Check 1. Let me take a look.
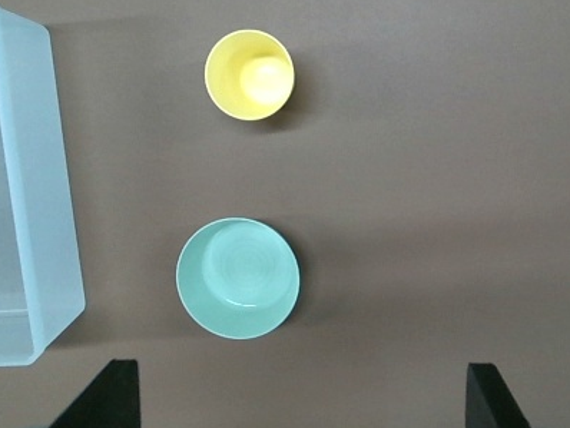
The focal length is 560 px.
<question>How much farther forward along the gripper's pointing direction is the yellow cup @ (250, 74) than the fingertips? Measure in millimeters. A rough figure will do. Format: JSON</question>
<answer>{"value_mm": 396}</answer>
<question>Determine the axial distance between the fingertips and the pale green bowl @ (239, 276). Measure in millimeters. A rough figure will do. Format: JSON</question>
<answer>{"value_mm": 405}</answer>
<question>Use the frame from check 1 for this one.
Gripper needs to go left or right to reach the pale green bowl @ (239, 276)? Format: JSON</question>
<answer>{"value": "left"}</answer>
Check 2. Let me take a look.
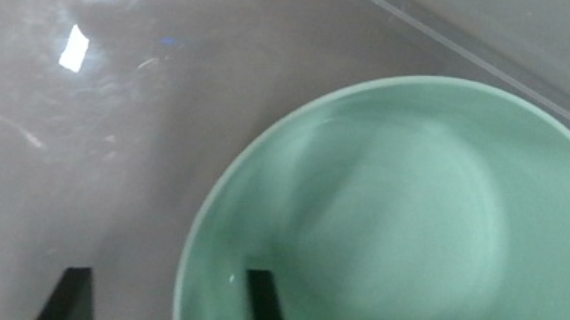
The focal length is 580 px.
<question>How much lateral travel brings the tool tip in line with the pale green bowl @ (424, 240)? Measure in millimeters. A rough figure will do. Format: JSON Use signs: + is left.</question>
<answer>{"left_mm": -82}</answer>
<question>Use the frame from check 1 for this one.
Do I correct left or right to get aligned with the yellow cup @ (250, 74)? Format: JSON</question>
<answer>{"value": "left"}</answer>
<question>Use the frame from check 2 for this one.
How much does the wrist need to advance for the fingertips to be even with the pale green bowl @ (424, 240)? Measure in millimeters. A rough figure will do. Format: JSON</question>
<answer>{"value_mm": 24}</answer>
